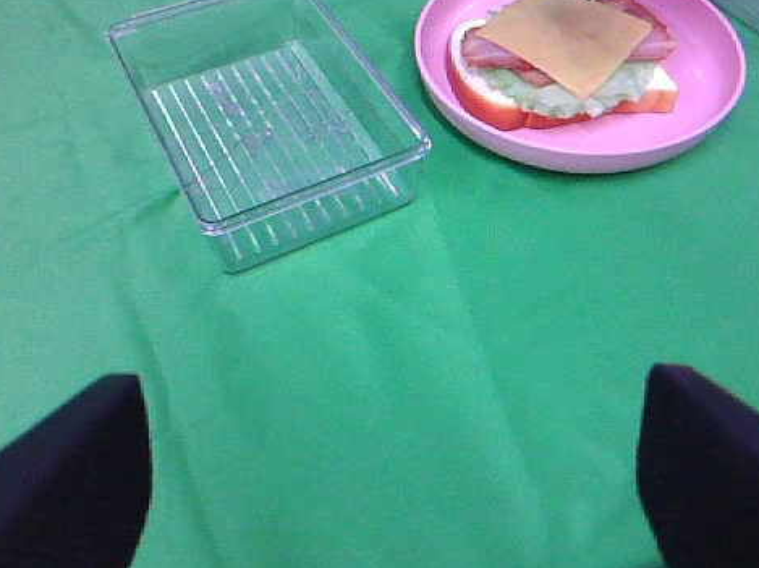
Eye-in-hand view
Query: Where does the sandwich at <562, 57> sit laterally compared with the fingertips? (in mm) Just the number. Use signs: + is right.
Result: +112
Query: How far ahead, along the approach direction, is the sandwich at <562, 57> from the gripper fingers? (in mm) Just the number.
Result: 398
